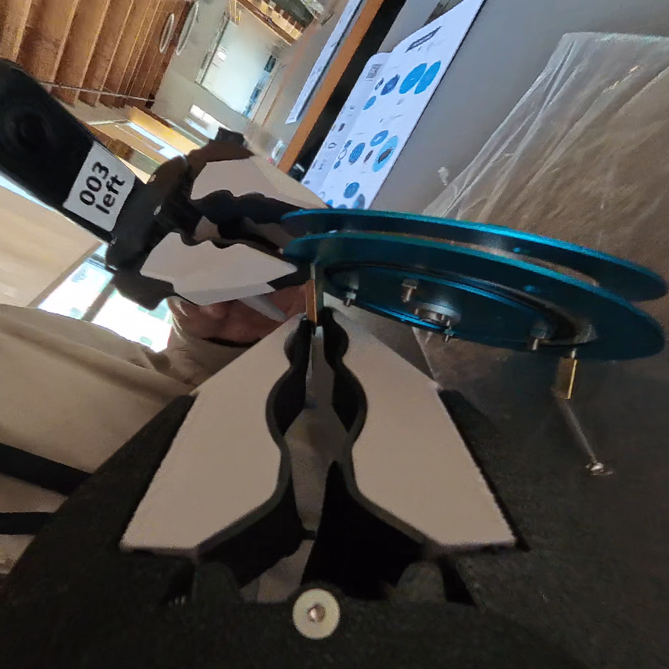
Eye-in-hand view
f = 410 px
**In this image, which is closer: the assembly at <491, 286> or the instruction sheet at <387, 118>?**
assembly

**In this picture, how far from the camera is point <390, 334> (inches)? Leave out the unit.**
11.1

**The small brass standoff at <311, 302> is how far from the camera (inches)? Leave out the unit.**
5.4

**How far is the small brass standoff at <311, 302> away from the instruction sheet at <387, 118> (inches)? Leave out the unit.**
16.5

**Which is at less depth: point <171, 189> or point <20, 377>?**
point <171, 189>

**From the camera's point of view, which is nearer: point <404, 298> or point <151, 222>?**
point <404, 298>

